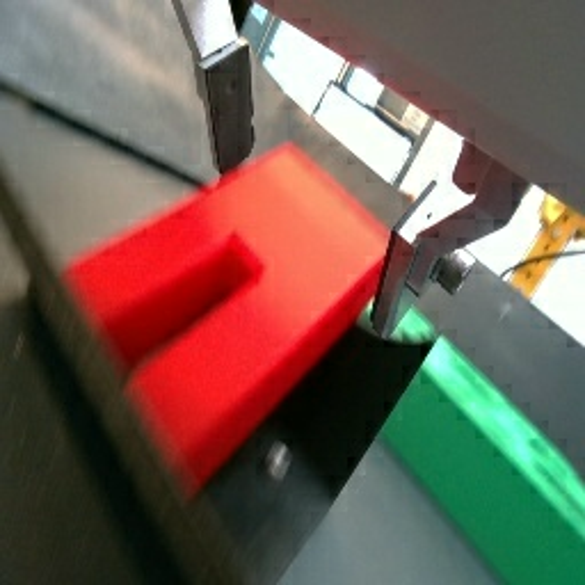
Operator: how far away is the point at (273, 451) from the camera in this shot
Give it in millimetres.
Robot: roughly 138mm
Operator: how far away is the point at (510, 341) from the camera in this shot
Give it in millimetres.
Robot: roughly 495mm
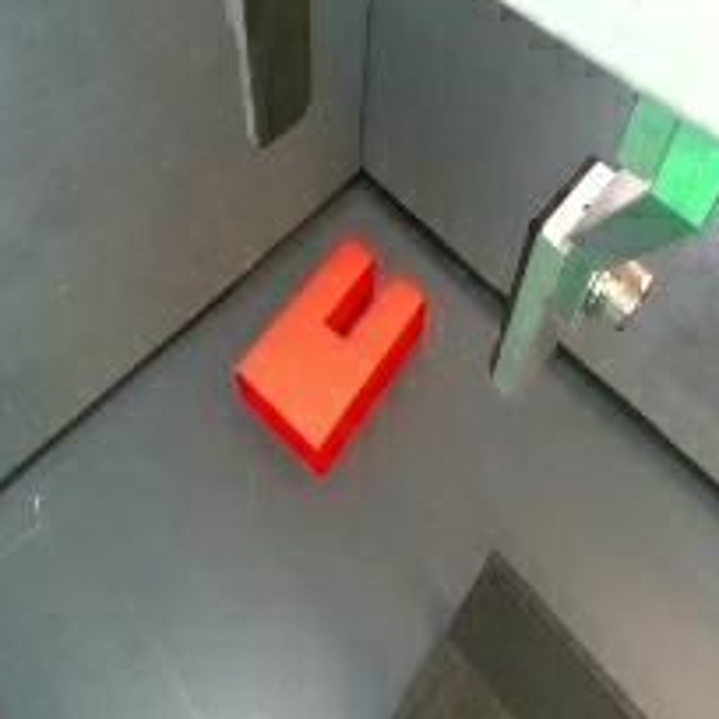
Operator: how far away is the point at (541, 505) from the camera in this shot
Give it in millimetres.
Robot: roughly 302mm
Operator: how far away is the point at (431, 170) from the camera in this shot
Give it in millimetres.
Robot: roughly 375mm
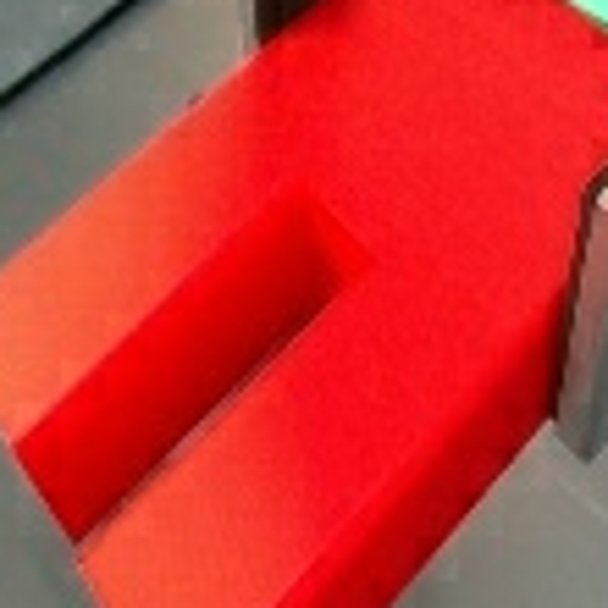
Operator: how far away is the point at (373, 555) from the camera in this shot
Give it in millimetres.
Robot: roughly 118mm
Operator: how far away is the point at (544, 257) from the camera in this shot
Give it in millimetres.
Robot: roughly 127mm
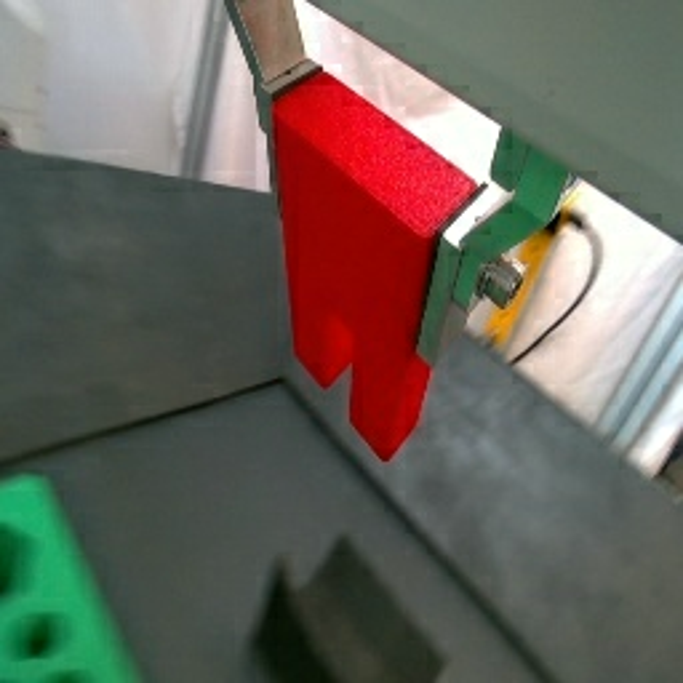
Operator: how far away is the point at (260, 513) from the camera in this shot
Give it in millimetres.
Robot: roughly 419mm
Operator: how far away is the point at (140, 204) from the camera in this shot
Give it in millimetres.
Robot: roughly 456mm
